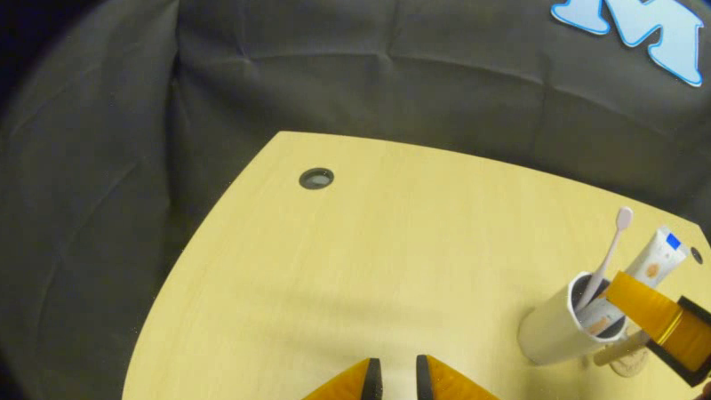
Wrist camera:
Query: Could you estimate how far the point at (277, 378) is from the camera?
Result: approximately 24.7cm
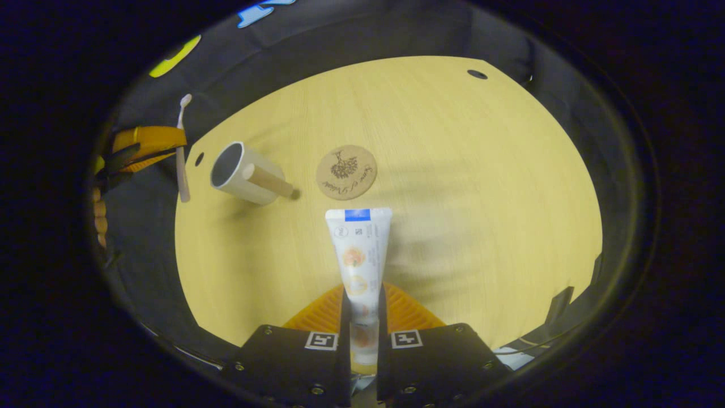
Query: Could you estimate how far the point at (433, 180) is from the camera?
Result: approximately 23.8cm
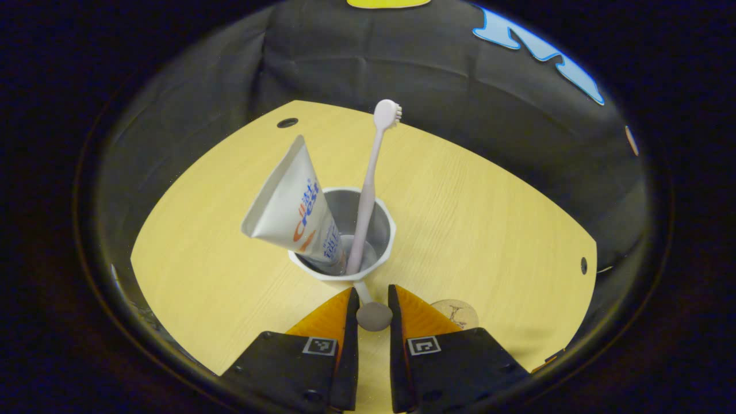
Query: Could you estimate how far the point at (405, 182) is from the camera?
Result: approximately 33.9cm
